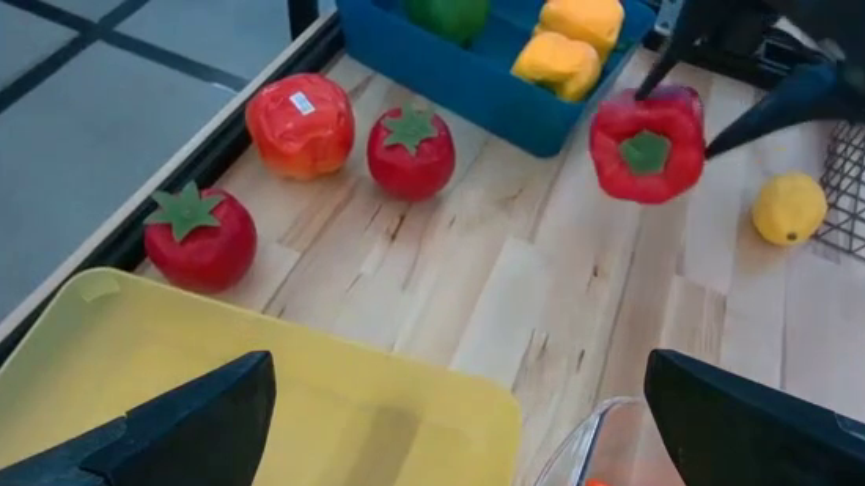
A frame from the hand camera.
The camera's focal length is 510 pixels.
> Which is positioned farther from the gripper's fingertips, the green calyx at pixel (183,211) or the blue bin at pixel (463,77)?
blue bin
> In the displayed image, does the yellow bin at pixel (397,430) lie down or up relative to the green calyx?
down
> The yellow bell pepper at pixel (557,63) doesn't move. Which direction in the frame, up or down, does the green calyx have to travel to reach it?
up
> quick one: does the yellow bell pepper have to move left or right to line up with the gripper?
left
